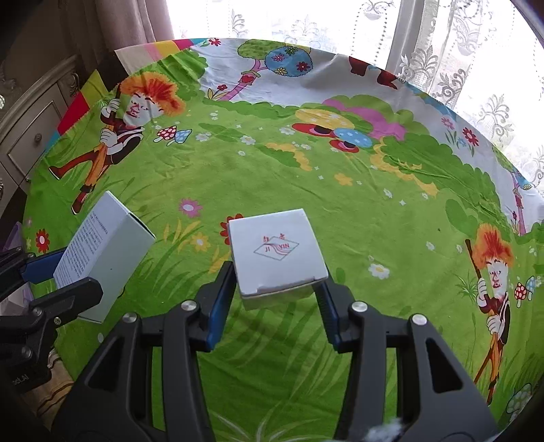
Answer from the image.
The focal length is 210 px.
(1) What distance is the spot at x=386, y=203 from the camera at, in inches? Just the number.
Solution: 8.0
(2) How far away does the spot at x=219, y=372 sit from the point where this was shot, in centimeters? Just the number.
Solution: 11.6
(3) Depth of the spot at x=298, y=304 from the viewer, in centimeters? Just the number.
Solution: 14.7
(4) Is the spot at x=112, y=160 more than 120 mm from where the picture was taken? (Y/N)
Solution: Y
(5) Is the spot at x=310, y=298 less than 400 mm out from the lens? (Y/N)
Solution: Y
